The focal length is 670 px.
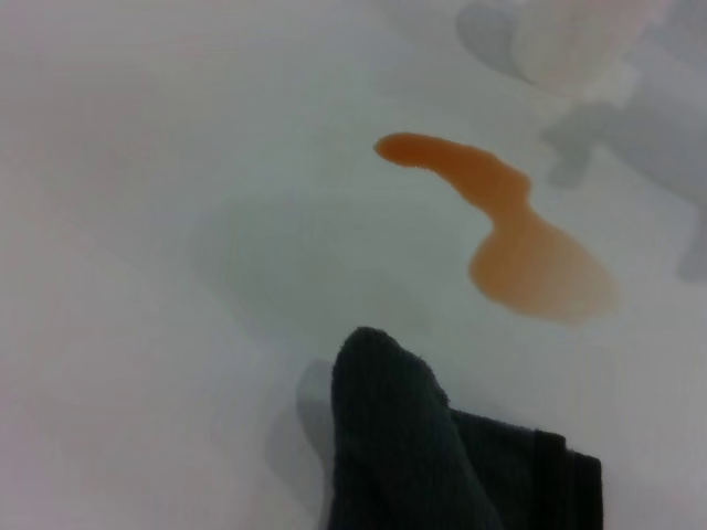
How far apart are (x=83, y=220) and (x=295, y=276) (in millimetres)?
78

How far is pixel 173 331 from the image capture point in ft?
0.730

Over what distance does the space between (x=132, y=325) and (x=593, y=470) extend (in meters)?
0.157

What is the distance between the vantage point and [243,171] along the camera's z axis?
10.70 inches

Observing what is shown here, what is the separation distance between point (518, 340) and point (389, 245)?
61 mm

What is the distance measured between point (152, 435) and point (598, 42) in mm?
264

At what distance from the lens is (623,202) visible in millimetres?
315

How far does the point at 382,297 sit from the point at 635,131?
0.612 ft

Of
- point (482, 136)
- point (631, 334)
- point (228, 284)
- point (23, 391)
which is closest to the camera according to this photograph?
point (23, 391)

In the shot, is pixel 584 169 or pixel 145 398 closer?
pixel 145 398

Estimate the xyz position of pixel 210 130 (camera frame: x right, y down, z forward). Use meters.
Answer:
(-0.056, -0.057, 0.281)

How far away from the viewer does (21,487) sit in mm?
185

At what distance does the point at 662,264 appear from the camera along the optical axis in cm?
29.6

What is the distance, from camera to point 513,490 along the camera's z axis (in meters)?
0.207

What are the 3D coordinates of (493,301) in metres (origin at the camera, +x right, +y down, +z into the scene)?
(0.057, 0.013, 0.262)

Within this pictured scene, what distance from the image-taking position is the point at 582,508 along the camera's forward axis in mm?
211

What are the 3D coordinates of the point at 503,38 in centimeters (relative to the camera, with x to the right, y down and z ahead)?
(8.6, -12.7, 37.3)

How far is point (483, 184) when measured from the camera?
300mm

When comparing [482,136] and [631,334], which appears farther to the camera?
[482,136]

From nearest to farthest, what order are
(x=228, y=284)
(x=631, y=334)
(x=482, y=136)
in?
(x=228, y=284) → (x=631, y=334) → (x=482, y=136)

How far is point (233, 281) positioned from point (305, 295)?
2.6cm

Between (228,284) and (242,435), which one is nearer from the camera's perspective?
(242,435)

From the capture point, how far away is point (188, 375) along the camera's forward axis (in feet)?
0.704
